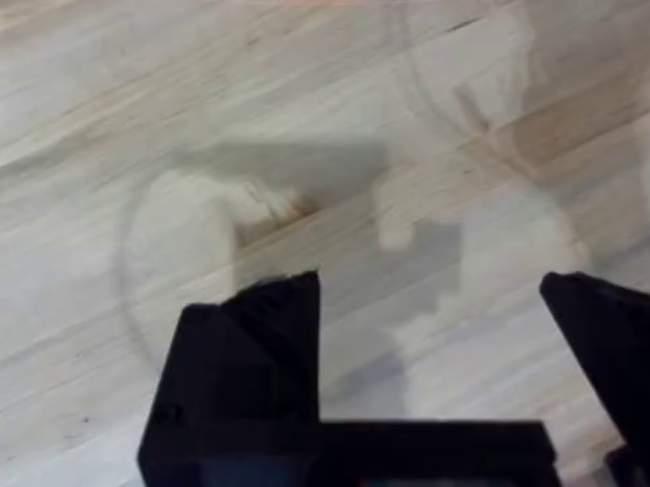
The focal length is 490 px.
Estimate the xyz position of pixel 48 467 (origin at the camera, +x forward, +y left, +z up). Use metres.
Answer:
(0.407, 0.231, -0.187)

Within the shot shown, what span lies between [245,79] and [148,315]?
0.693 ft

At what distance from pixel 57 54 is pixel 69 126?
5.6 cm

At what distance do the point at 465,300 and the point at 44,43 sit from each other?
404 mm

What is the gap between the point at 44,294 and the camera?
0.40 m

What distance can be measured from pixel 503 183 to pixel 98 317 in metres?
0.36

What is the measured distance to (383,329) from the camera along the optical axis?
430 millimetres

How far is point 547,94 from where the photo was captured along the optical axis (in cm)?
43.1

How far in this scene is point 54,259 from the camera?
1.303ft

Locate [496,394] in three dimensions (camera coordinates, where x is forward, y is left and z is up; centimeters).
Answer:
(44.5, -15.4, -13.6)

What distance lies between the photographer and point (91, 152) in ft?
1.29

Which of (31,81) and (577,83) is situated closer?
(31,81)

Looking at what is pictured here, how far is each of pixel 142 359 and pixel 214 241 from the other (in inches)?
4.55

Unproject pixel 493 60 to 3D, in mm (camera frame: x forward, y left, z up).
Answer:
(424, -144, 156)

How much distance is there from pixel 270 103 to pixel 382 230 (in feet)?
0.47

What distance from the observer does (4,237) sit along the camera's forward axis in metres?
0.39

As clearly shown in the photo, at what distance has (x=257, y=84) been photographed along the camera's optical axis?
404mm

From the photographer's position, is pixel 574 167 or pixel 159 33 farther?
pixel 574 167

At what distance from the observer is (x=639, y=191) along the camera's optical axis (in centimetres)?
44.7

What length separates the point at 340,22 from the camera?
40.8 cm
